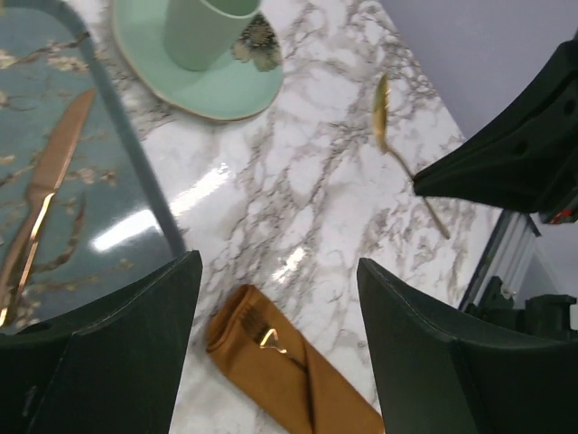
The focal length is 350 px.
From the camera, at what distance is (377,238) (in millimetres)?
507

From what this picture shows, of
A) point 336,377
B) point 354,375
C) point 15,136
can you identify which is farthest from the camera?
point 354,375

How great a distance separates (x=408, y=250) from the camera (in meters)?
0.539

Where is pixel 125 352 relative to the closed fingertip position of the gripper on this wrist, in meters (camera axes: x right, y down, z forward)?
(-0.034, 0.013, -0.063)

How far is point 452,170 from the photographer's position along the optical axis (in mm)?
238

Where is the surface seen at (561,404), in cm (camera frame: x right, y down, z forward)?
(3.3, 2.2, 4.2)

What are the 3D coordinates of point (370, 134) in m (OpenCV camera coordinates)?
(0.123, -0.135, 0.548)

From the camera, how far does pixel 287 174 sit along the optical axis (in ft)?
1.460

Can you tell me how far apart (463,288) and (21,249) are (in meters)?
0.604

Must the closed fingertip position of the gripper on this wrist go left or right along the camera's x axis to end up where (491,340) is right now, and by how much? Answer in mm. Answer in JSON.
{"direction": "right", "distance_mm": 43}

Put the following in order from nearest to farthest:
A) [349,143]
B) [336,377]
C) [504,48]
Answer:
[336,377] → [349,143] → [504,48]

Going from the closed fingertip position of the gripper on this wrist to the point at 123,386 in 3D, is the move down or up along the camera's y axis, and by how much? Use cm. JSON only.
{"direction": "down", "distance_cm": 2.2}

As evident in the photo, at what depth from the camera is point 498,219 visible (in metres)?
0.705

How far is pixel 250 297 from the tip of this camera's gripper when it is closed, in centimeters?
21.8

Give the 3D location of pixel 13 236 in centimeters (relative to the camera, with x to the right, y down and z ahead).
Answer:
(-22.0, 1.2, 27.7)

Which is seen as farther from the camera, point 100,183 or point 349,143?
point 349,143

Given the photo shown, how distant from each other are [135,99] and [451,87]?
58.1cm

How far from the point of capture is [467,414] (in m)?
0.062

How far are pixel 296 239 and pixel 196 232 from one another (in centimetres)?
12.4

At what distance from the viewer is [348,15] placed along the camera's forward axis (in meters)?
0.581

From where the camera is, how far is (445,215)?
611 millimetres

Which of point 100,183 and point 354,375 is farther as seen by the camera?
point 354,375

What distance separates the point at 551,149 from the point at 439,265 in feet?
1.337

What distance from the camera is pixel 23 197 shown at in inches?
11.25

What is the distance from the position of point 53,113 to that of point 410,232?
477 mm

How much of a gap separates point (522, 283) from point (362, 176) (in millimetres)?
446

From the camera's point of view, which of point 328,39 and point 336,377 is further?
point 328,39
